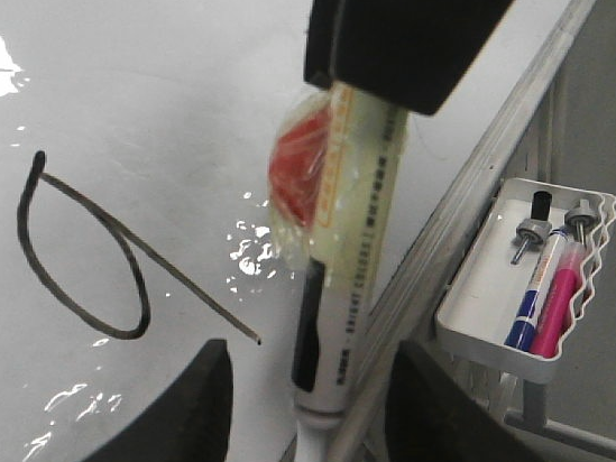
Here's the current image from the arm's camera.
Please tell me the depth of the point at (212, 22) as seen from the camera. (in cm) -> Depth: 24.2 cm.
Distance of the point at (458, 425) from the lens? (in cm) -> Looks like 8.2 cm.
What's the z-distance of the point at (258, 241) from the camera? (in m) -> About 0.210 m from the camera.
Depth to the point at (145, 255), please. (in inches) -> Around 7.3 in.
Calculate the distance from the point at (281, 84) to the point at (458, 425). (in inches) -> I get 7.7 in.
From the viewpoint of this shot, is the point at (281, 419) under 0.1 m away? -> no
